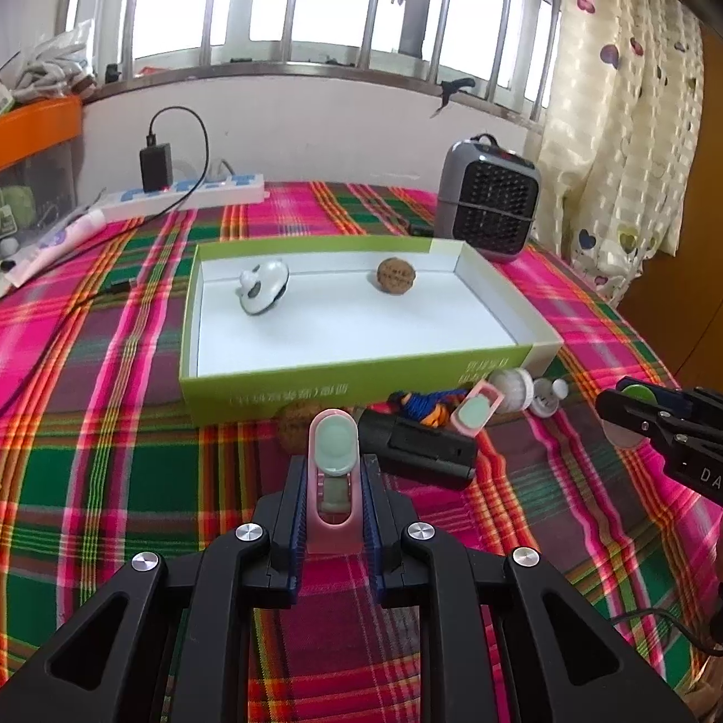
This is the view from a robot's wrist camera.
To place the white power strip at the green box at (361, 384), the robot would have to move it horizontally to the right in the image.
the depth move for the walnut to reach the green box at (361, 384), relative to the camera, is closer
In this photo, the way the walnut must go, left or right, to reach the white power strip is left.
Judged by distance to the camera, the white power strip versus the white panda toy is farther.
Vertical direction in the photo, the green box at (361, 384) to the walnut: up.
